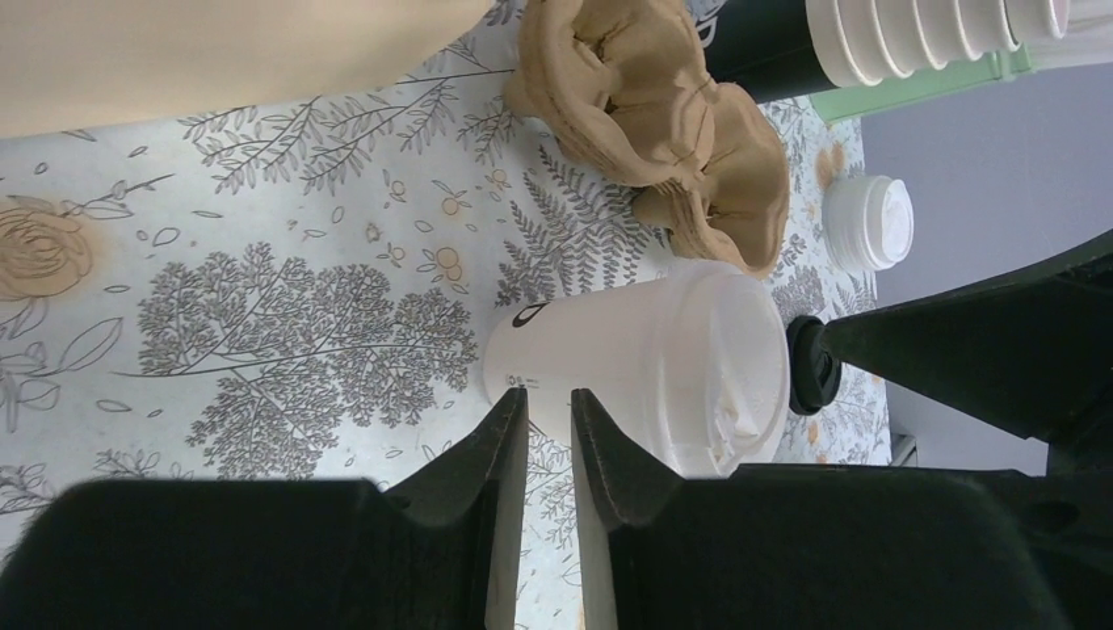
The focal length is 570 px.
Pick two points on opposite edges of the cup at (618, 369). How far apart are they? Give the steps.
Real size: about 13.4 cm
Opposite edges: (483, 369), (788, 369)
Size in the image = 788 - 483 = 305 px
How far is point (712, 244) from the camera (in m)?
0.306
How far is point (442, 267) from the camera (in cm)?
25.9
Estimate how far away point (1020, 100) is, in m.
0.574
